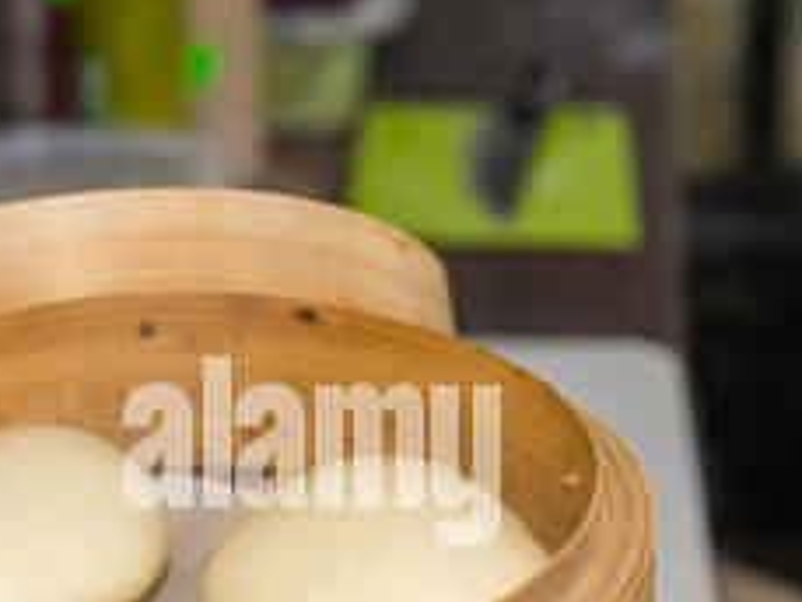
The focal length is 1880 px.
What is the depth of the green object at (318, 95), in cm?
246.7
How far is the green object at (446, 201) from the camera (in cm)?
226.8
